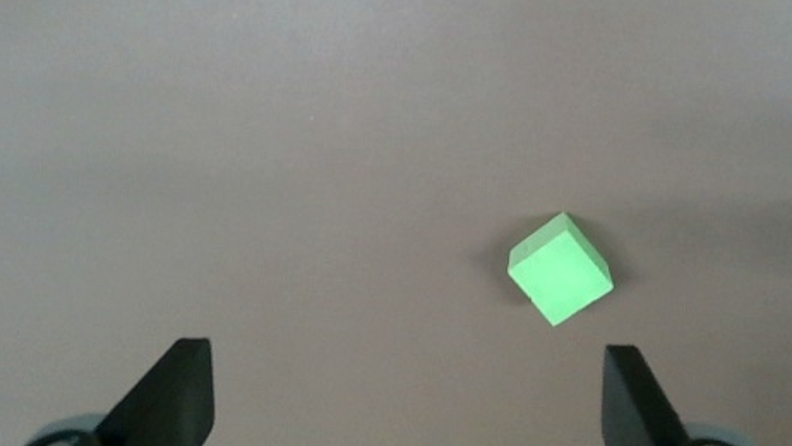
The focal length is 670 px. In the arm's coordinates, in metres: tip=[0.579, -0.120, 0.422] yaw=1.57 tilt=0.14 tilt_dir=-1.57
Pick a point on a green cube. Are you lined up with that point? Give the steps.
Green cube: at (558, 268)
Where the gripper would land: (506, 154)
Error right in the picture ≈ 0.043 m
Error up in the picture ≈ -0.085 m
Picture right, in the arm's axes = (cos(yaw), sin(yaw)) = (cos(1.57), sin(1.57)) = (0.001, 1.000)
Picture up, in the arm's axes = (-sin(yaw), cos(yaw)) = (-1.000, 0.001)
Move = error right * picture right + error up * picture up = 0.043 * (0.001, 1.000) + (-0.085) * (-1.000, 0.001) = (0.085, 0.043) m
New position = tip + move = (0.579, -0.120) + (0.085, 0.043) = (0.664, -0.077) m
Distance to move = sqrt(0.085^2 + 0.043^2) = 0.095 m
Lined up (within 0.02 m)? 0.095 >= 0.02, so no
